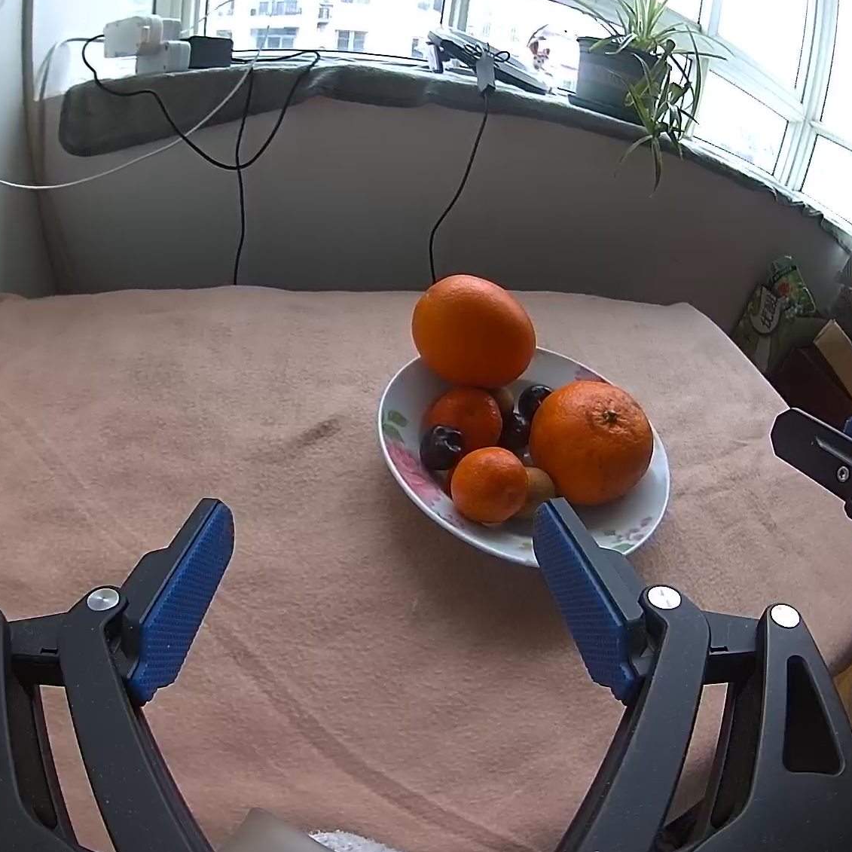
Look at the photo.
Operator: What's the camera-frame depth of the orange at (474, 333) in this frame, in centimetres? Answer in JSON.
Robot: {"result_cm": 25.2}
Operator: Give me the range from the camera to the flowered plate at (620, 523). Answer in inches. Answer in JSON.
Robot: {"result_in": 8.5}
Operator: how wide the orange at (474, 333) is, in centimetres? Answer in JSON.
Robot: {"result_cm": 7.4}
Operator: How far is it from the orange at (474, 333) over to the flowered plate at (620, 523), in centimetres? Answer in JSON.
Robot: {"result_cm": 13.3}
